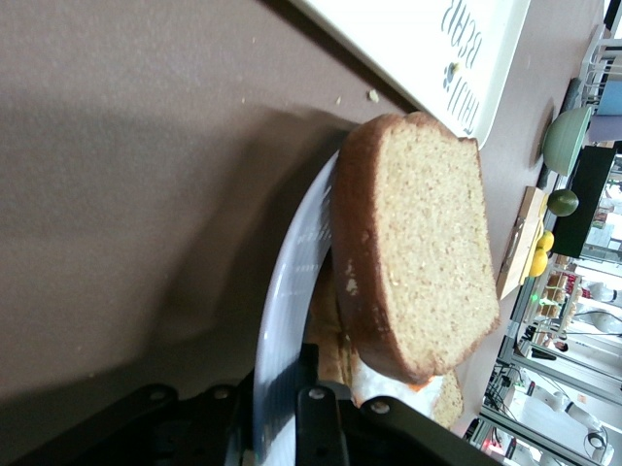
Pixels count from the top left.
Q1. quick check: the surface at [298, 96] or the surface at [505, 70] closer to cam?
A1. surface at [298, 96]

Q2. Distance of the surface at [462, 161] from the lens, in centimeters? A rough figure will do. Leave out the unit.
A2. 19

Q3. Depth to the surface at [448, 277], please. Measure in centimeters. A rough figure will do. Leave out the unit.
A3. 17

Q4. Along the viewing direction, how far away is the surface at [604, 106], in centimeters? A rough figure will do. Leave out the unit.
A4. 90

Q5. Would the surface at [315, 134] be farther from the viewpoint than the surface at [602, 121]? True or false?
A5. false

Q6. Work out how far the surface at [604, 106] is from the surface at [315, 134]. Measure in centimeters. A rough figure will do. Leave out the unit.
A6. 104

